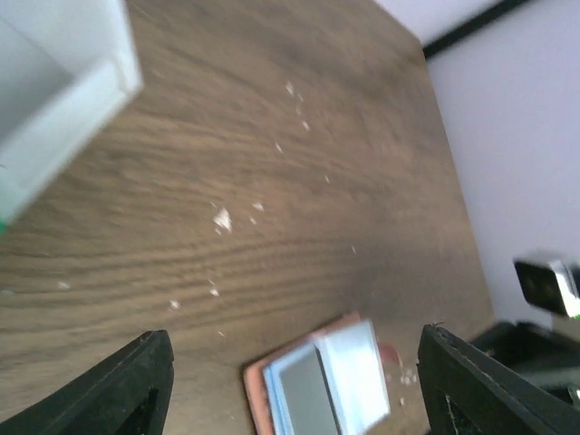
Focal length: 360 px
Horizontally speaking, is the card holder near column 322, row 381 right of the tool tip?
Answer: yes
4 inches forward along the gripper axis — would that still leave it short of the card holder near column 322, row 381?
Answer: yes
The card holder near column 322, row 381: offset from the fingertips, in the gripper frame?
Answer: right by 0.9 inches, down by 7.1 inches and forward by 5.7 inches
